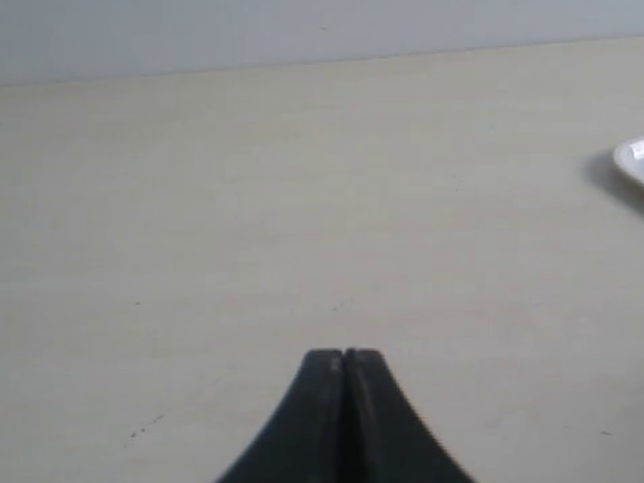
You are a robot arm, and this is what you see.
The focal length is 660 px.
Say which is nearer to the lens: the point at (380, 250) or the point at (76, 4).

The point at (380, 250).

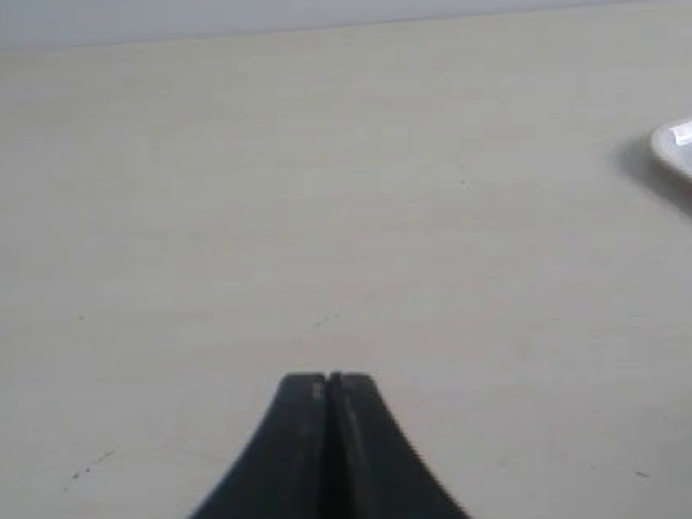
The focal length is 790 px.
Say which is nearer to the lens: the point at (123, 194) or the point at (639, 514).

The point at (639, 514).

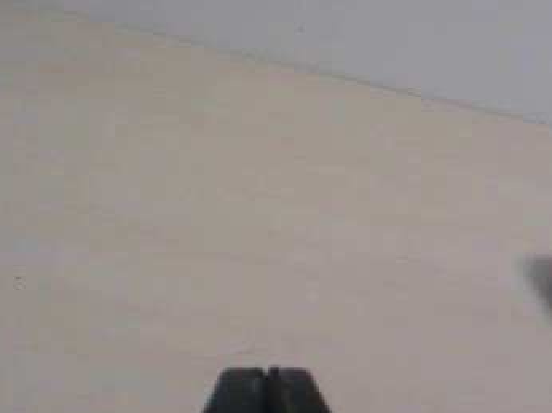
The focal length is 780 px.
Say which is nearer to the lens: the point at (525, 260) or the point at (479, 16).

The point at (525, 260).

